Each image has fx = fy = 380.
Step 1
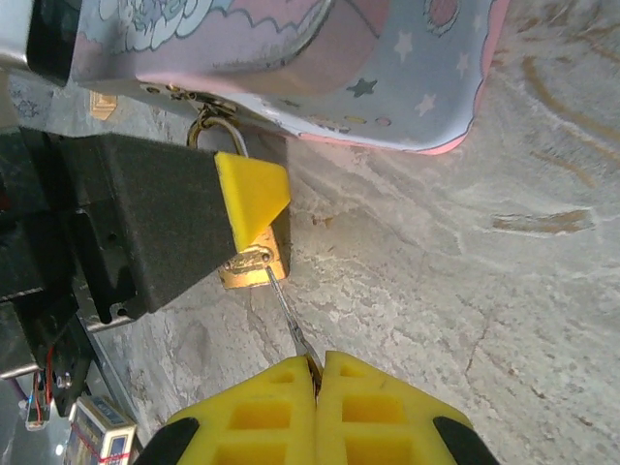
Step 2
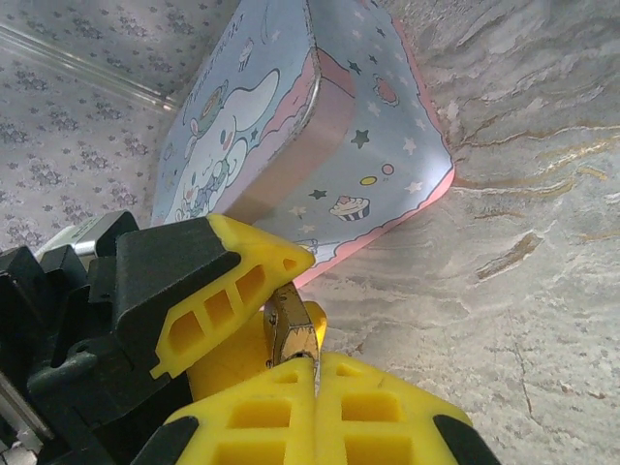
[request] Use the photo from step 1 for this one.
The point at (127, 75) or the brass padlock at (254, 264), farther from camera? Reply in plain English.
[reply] The brass padlock at (254, 264) sits farther back.
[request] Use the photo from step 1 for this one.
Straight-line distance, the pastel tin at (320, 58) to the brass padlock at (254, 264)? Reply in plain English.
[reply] Around 10.3 cm, point to point.
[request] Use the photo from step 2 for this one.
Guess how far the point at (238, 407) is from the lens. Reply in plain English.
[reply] Maybe 7.0 cm.
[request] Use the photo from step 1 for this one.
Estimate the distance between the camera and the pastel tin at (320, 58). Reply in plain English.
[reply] 7.5 cm from the camera.
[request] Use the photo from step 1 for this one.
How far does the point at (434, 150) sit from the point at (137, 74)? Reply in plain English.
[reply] I get 10.2 cm.
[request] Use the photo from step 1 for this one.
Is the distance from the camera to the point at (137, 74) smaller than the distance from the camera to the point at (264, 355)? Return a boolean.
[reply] True
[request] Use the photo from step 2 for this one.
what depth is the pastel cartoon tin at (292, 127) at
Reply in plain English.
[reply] I'd estimate 11.9 cm.
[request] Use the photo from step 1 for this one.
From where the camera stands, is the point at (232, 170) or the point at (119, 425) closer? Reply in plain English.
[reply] The point at (232, 170) sits closer.
